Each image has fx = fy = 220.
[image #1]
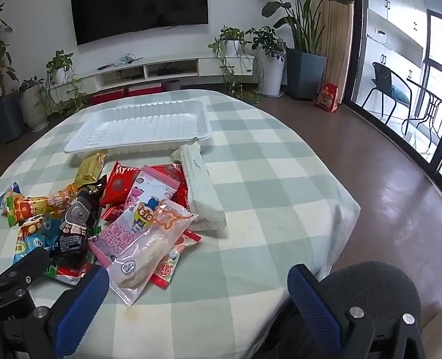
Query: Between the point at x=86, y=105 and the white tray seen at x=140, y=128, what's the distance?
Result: Roughly 190.5 cm.
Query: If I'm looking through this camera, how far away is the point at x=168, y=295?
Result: Roughly 17.5 cm.
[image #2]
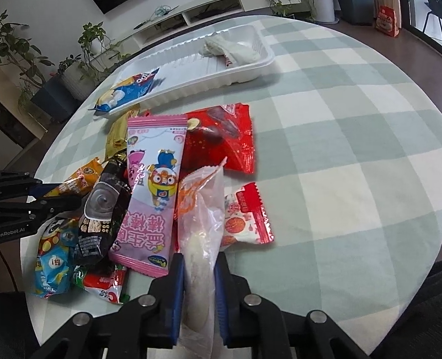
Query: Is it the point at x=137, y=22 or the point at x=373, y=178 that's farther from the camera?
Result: The point at x=137, y=22.
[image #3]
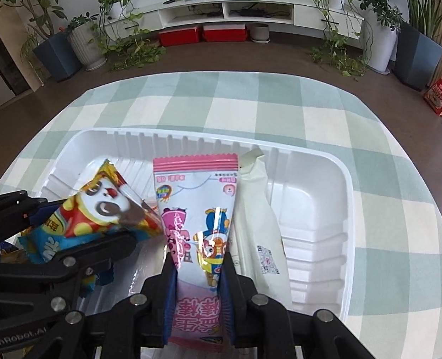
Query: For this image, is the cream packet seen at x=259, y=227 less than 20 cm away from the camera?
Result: Yes.
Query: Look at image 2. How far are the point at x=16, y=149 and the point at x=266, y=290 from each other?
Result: Roughly 382.6 cm.
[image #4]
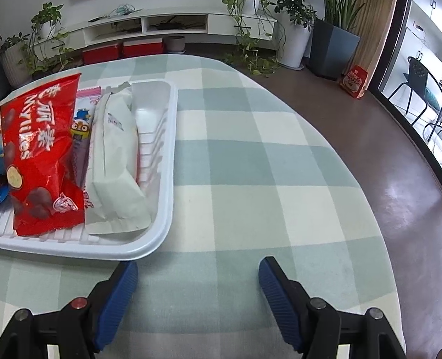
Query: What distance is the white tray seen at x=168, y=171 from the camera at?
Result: Roughly 13.9 cm.
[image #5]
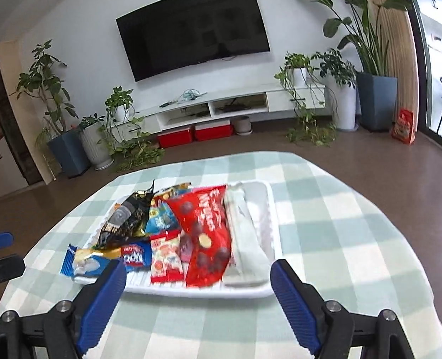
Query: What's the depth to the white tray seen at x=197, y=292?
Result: Roughly 18.4 cm.
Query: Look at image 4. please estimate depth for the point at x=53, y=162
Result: Roughly 10.1 cm.
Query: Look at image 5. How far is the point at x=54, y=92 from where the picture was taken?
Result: Roughly 174.1 cm.
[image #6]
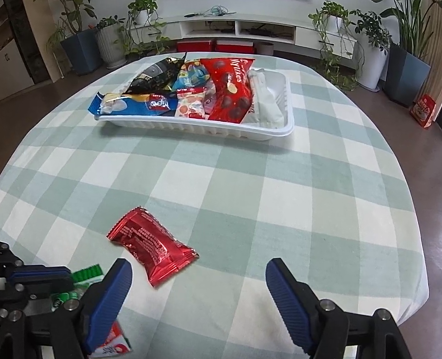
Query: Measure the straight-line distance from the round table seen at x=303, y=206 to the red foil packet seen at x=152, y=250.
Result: Roughly 14.4 cm.
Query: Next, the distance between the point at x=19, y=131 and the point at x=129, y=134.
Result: Roughly 213.9 cm.
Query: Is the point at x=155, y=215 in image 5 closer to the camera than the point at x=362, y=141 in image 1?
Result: Yes.
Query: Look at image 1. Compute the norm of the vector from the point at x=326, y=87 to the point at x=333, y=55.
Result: Roughly 51.7 cm.
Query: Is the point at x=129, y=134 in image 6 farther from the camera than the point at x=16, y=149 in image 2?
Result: No.
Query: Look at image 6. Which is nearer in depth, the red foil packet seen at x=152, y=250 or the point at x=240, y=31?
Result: The red foil packet seen at x=152, y=250.
